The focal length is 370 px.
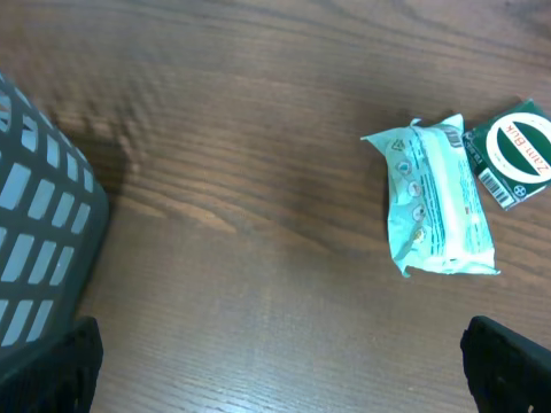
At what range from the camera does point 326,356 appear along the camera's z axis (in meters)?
0.267

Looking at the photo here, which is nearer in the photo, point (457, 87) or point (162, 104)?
point (457, 87)

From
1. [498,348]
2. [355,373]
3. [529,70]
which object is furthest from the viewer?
[529,70]

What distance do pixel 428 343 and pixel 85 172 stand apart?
27.1cm

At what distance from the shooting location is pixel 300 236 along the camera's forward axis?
294 mm

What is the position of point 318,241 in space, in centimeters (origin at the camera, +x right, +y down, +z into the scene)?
(3.4, 2.7, 29.1)

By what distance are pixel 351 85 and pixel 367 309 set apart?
0.625 feet

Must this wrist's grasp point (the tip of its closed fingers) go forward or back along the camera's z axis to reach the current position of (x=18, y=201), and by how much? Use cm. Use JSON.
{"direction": "forward", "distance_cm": 9.9}

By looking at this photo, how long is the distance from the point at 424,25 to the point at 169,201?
0.913 feet

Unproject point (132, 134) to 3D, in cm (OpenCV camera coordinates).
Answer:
(-12.8, -6.4, 33.6)

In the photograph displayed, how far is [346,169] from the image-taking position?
0.306 metres

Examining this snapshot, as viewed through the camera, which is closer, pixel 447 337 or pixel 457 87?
pixel 447 337

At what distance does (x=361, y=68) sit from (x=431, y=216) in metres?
0.155

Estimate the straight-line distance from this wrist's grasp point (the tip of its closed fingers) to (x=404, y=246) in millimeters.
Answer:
184

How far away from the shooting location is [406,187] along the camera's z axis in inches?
10.48

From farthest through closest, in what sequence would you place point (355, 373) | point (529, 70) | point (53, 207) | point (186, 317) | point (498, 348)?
point (529, 70) > point (186, 317) > point (355, 373) > point (53, 207) > point (498, 348)

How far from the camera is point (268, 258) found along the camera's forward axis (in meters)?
0.292

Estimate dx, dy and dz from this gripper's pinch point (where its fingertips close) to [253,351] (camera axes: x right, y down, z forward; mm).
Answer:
(-17, 73, 178)

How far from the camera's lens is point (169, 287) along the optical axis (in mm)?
293

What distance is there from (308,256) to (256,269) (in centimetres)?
4.1

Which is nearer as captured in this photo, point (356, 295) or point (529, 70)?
point (356, 295)

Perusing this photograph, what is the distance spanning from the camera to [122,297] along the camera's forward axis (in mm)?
295

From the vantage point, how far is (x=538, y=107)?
304 millimetres

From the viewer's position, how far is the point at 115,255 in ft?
1.002

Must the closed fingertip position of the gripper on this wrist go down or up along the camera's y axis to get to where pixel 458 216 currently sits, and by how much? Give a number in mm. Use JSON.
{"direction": "up", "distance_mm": 27}

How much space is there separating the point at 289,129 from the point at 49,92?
23.7 cm

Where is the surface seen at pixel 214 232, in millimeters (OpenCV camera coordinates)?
(-49, 21, 302)
